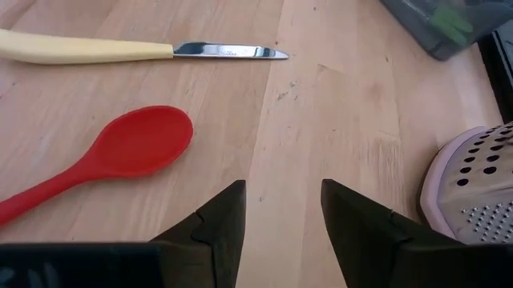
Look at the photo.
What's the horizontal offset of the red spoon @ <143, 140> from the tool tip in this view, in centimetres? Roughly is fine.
8 left
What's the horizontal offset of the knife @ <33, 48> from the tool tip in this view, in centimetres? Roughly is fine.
16 left
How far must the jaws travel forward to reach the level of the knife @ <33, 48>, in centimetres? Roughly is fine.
8
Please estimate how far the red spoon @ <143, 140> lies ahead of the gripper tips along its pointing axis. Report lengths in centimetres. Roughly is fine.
6
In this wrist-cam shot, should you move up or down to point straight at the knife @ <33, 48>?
up
